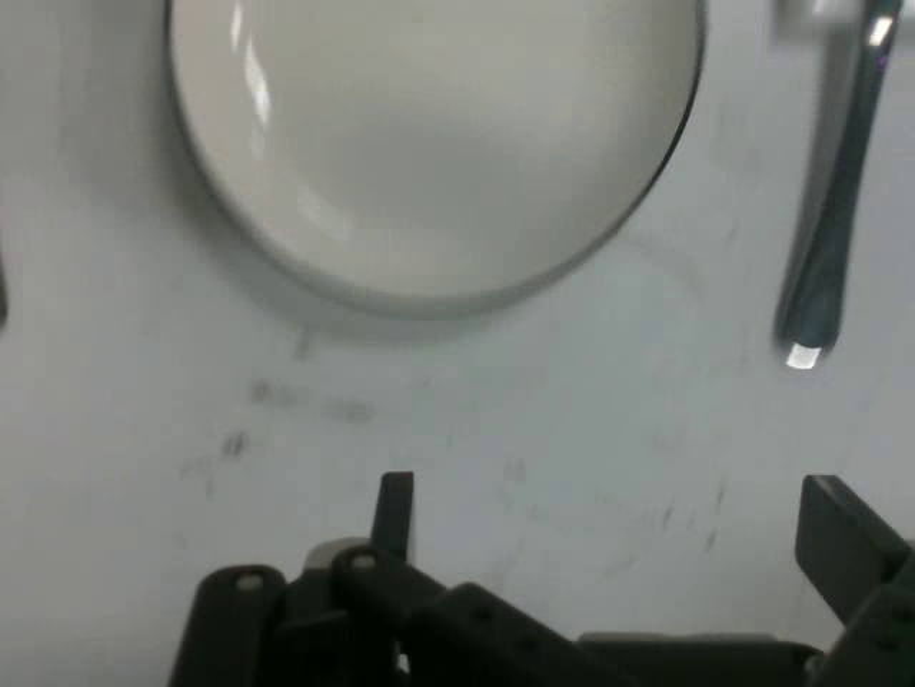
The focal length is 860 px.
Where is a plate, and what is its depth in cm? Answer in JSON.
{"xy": [429, 129], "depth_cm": 31.7}
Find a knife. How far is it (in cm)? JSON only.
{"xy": [818, 286], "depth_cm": 32.1}
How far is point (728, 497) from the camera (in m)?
0.327
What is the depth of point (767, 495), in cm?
32.7
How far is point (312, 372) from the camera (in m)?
0.321
